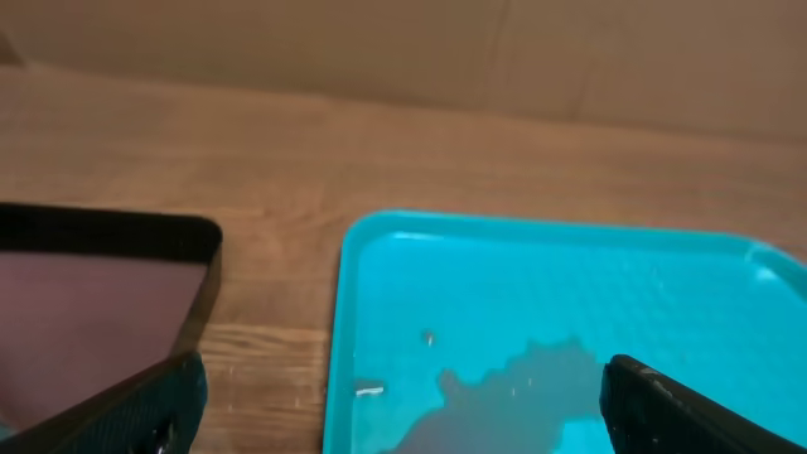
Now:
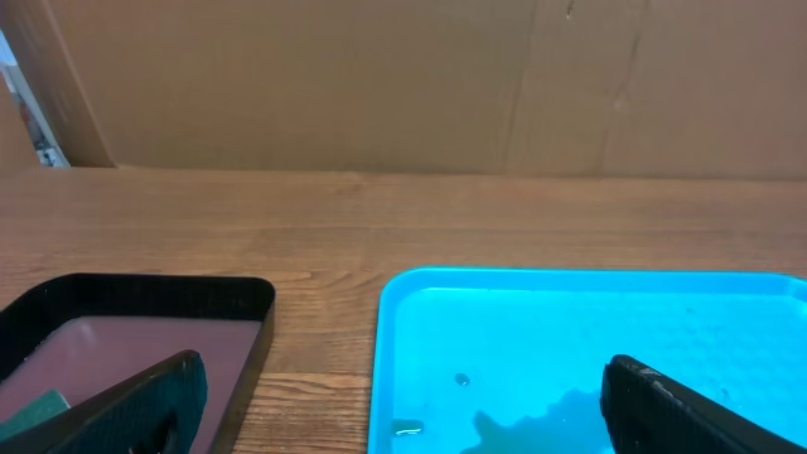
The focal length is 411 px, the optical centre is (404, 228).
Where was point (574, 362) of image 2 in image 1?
[541, 320]
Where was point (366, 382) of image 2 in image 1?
[325, 337]
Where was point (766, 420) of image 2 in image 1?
[713, 382]
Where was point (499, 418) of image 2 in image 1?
[463, 377]
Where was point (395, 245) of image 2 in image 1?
[360, 183]
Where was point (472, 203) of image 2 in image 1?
[444, 142]
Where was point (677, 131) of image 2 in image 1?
[661, 80]
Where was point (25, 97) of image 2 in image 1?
out of view
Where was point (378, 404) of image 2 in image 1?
[338, 363]
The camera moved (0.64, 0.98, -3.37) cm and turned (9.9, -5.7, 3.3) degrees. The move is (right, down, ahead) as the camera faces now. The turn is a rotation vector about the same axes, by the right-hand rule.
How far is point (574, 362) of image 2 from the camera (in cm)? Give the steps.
Same point in image 1: (541, 320)
Lens distortion: small
With the camera's turn undone = (541, 320) rotated by (-9.9, 5.7, -3.3) degrees = (605, 394)
Shift in y = 394 - 362 = 32 px
Pixels from centre = 394 - 228 = 166 px
Depth = (focal length · move down - pixels from centre · move ahead) / shift = (411 · 0.98 - 166 · (-3.37)) / 32 = (402.78 - (-559.42)) / 32 = 962.2 / 32 = 30.1 cm
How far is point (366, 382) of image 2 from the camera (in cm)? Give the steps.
Same point in image 1: (325, 337)
Lens distortion: small
With the camera's turn undone = (325, 337) rotated by (-9.9, 5.7, -3.3) degrees = (372, 419)
Shift in y = 419 - 382 = 37 px
Pixels from centre = 419 - 228 = 191 px
Depth = (focal length · move down - pixels from centre · move ahead) / shift = (411 · 0.98 - 191 · (-3.37)) / 37 = (402.78 - (-643.67)) / 37 = 1046.45 / 37 = 28.3 cm
